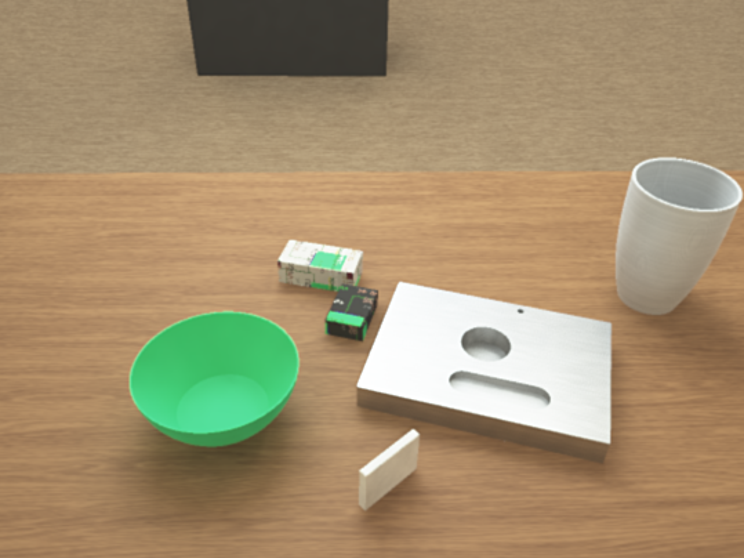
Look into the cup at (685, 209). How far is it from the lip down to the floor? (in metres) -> 0.139
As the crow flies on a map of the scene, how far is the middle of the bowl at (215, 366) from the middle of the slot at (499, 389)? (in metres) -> 0.241
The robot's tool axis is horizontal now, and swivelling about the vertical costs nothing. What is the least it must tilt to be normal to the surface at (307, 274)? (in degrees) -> 0
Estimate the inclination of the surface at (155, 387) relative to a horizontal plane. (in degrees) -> 58
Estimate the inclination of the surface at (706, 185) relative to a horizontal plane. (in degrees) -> 89
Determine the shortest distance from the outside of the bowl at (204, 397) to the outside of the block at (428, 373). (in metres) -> 0.055
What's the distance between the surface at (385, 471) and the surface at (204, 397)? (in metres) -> 0.186
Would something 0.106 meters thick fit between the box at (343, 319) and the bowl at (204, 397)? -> No.
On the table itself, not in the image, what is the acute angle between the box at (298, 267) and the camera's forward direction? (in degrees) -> 78
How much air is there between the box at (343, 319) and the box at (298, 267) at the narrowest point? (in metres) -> 0.009
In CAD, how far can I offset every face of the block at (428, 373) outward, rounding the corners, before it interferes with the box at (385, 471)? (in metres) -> 0.046
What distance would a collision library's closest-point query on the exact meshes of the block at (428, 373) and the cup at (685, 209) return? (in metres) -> 0.058
